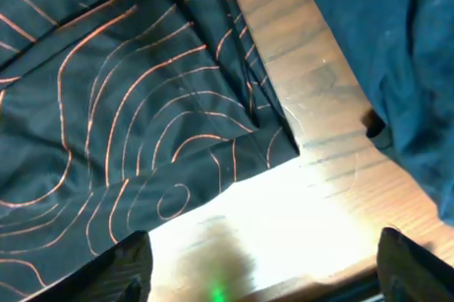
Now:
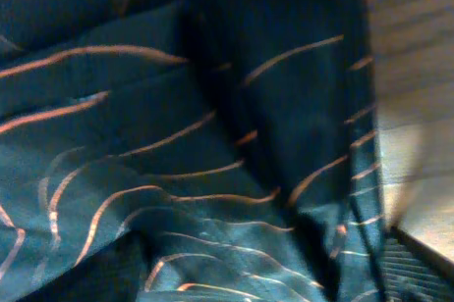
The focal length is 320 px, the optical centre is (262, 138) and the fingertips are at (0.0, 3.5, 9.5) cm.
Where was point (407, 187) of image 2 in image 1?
[274, 64]
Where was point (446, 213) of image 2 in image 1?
[301, 75]
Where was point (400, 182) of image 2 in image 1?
[270, 61]
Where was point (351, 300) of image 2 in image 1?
[271, 138]
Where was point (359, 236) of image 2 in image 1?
[262, 93]
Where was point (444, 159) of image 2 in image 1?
[285, 41]
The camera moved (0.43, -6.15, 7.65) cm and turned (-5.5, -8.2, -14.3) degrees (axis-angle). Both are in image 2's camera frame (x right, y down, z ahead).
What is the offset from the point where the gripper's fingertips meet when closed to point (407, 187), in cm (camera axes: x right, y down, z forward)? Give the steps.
Same point in image 1: (274, 64)
Lens distortion: small
Without the rotation = (274, 64) rotated by (5.5, 8.2, 14.3) degrees = (344, 41)
Shift in y = 41 - 187 = -146 px
Pixels from centre = 41 - 138 = -97 px
Depth = (focal length · move down - pixels from centre · move ahead) / shift = (320 · (-6.15) - (-97) · 7.65) / (-146) = (-1968 - (-742.05)) / (-146) = -1225.95 / (-146) = 8.4 cm
Right of the camera = (x - centre x) · depth / focal length = (407 - 262) · 8.4 / 320 = 3.8 cm
Down from the camera = (y - centre y) · depth / focal length = (187 - 138) · 8.4 / 320 = 1.3 cm
Offset = (right, down, depth) - fingertips = (3.8, 1.3, 8.4) - (0.0, 3.5, 9.5) = (3.8, -2.2, -1.1) cm
Is that point where the fingertips would close? no
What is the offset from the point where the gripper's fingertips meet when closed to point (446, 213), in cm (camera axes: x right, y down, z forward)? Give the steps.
Same point in image 1: (301, 75)
Lens distortion: small
Without the rotation = (301, 75) rotated by (5.5, 8.2, 14.3) degrees = (369, 58)
Shift in y = 58 - 213 = -155 px
Pixels from centre = 58 - 138 = -80 px
Depth = (focal length · move down - pixels from centre · move ahead) / shift = (320 · (-6.15) - (-80) · 7.65) / (-155) = (-1968 - (-612)) / (-155) = -1356 / (-155) = 8.7 cm
Right of the camera = (x - centre x) · depth / focal length = (446 - 262) · 8.7 / 320 = 5.0 cm
Down from the camera = (y - centre y) · depth / focal length = (213 - 138) · 8.7 / 320 = 2.0 cm
Offset = (right, down, depth) - fingertips = (5.0, 2.0, 8.7) - (0.0, 3.5, 9.5) = (5.0, -1.5, -0.8) cm
Is that point where the fingertips would close? no
